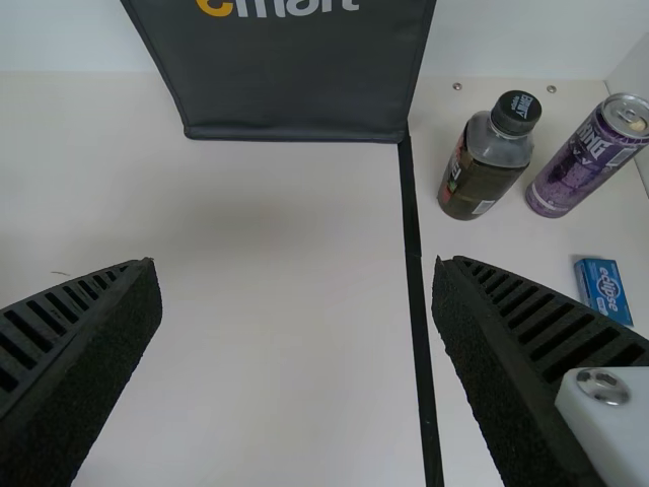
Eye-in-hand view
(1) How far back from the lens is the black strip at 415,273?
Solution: 46.4 centimetres
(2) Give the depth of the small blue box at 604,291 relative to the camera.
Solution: 43.6 centimetres
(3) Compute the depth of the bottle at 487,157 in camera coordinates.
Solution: 38.6 centimetres
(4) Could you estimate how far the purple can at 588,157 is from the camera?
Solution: 39.9 centimetres
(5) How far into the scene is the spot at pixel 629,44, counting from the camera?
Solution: 54.5 centimetres
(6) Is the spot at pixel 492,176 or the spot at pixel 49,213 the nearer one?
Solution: the spot at pixel 492,176
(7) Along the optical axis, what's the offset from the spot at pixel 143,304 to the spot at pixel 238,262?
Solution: 36.4 centimetres
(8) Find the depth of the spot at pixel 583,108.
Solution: 57.5 centimetres
